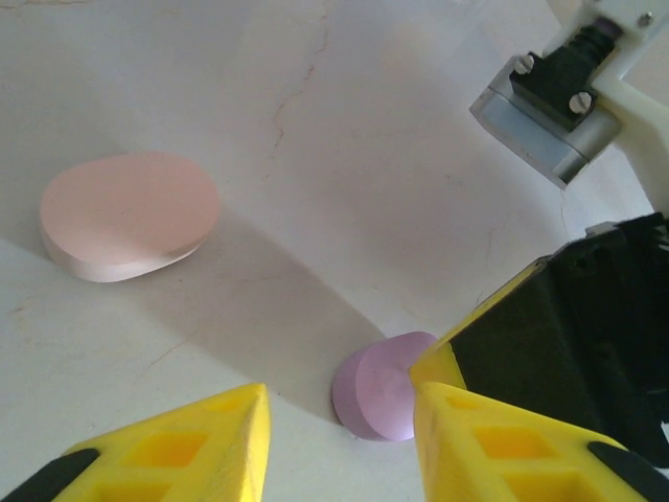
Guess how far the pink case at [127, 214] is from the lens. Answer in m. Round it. The camera sees the pink case at [127, 214] at a depth of 0.14 metres.
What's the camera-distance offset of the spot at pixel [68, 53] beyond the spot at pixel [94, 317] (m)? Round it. The distance from the camera to the spot at pixel [68, 53] exceeds that to the spot at pixel [94, 317] by 0.03 metres.
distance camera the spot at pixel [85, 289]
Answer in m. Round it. In camera coordinates, the spot at pixel [85, 289] has a depth of 0.15 metres.
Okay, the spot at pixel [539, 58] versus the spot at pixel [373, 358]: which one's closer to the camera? Out of the spot at pixel [539, 58] and the spot at pixel [373, 358], closest to the camera is the spot at pixel [539, 58].
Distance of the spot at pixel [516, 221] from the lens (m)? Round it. The camera sees the spot at pixel [516, 221] at a depth of 0.32 metres.
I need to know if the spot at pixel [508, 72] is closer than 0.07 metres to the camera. nope
